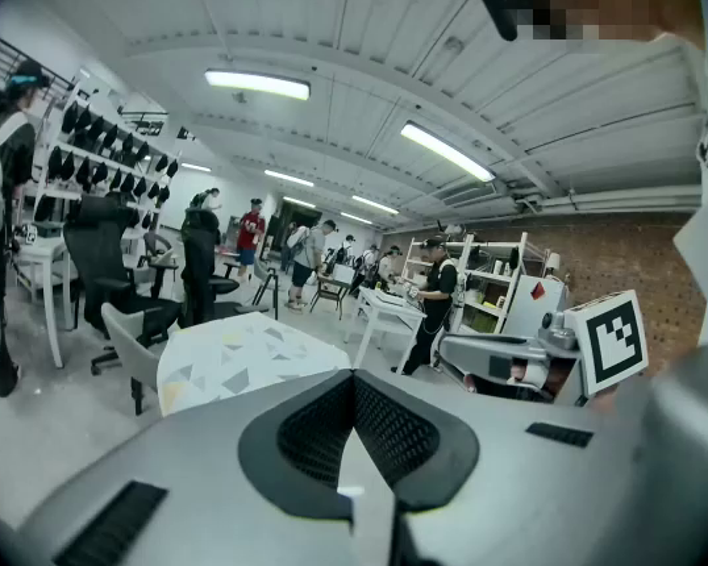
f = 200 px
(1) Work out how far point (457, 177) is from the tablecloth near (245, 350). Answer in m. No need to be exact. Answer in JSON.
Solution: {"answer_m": 3.7}
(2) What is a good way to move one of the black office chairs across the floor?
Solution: Hold it by the backrest and roll it slowly on its wheels, keeping clear of people and furniture.
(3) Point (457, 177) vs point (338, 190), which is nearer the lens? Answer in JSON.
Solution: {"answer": "point (457, 177)"}
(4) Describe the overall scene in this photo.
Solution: Several people are standing and working in a large indoor workspace with white walls, a brick wall and long ceiling lights. There are tables, office chairs and white shelving units around the room. Grey gripper parts with black ridged pads fill the foreground.
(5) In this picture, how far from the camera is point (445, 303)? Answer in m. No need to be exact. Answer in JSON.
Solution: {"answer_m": 2.1}
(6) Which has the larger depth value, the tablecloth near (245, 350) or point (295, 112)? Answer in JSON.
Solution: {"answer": "point (295, 112)"}
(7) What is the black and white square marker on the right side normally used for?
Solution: It is normally used to let a camera track the position and orientation of the thing it is attached to.
